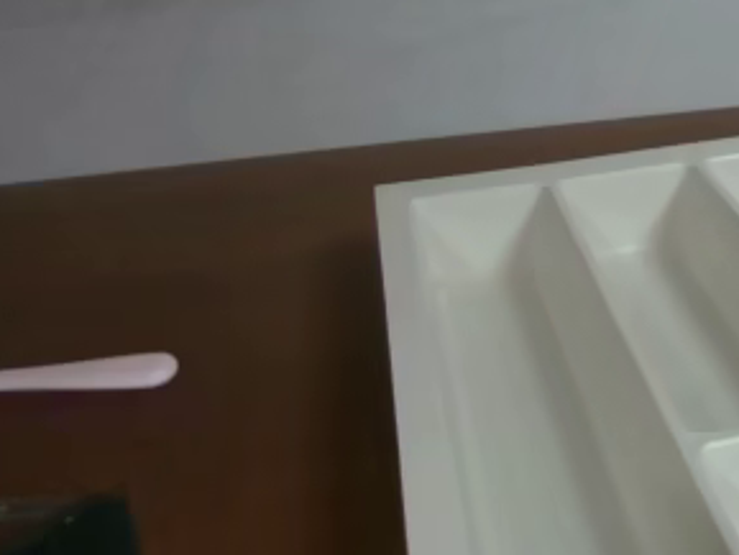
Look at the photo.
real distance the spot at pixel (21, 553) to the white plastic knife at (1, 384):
37.6 cm
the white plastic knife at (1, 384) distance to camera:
43.4 cm
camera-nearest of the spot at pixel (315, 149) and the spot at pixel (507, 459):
The spot at pixel (507, 459)
